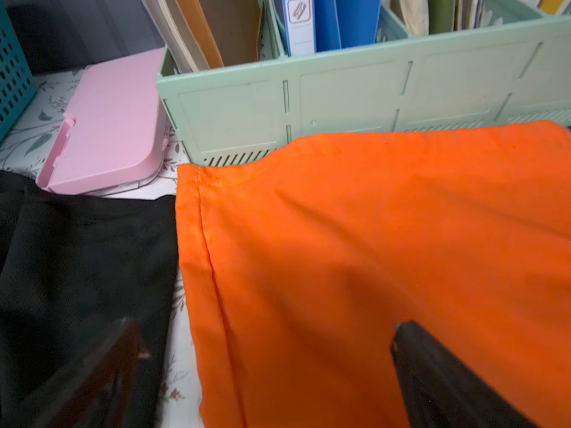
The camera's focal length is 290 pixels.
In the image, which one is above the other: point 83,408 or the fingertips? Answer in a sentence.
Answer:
The fingertips appear above point 83,408 in the image.
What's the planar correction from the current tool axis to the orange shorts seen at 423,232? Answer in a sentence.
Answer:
To line the gripper up with the orange shorts seen at 423,232 in its own frame, it should move 9.8 cm to the right and 2.5 cm down.
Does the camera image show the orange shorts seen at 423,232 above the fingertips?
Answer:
Yes.
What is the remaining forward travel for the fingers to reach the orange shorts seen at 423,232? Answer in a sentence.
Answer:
Along the gripper's pointing direction, the orange shorts seen at 423,232 lies ahead of the fingertips by 8.6 cm.
